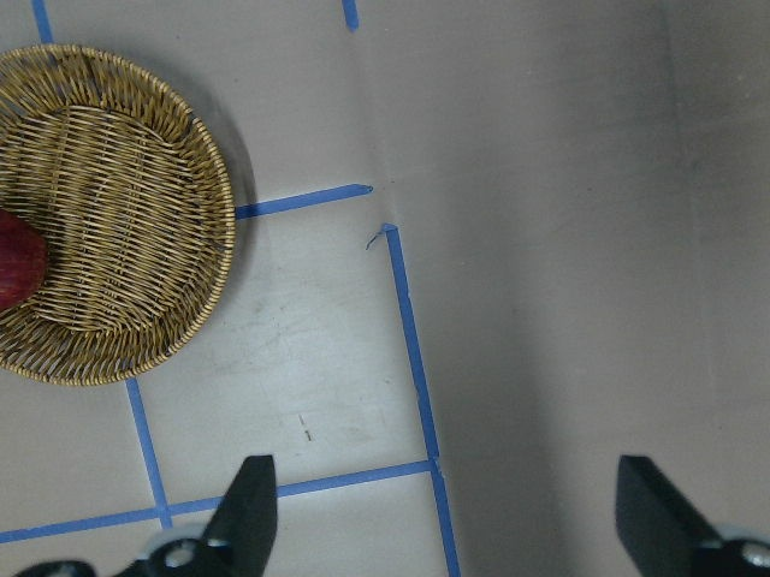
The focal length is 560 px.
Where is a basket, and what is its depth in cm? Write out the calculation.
Location: (113, 168)
Endpoints: (117, 57), (117, 380)
Size in pixels = 380 − 57 = 323 px
True size ≈ 23.7 cm
Distance from the camera = focal length × true size / size in pixels = 560 × 23.7 / 323 = 41.1 cm
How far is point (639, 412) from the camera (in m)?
0.471
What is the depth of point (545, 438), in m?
0.475
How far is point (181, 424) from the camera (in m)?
0.476
